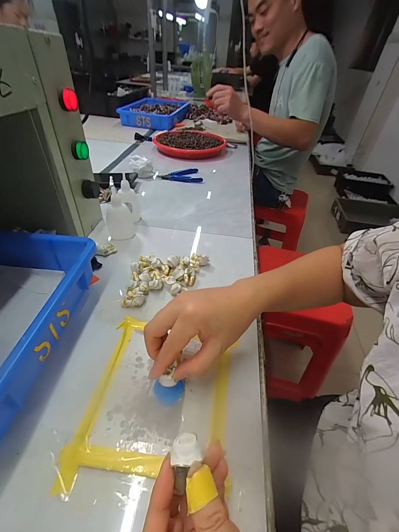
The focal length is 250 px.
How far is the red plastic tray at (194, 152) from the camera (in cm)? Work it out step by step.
Opposite edges: (152, 141), (226, 146)
Physical size across the line of sight ≈ 26.6 cm
Size in pixels = sqrt((226 - 152)^2 + (146 - 141)^2) = 74 px
Distance = focal length * physical size / size in pixels = 250 * 26.6 / 74 = 89.9 cm
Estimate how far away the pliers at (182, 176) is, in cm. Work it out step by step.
Opposite edges: (156, 177), (202, 177)
Physical size across the line of sight ≈ 13.0 cm
Size in pixels = 202 - 156 = 46 px
Distance = focal length * physical size / size in pixels = 250 * 13.0 / 46 = 70.7 cm
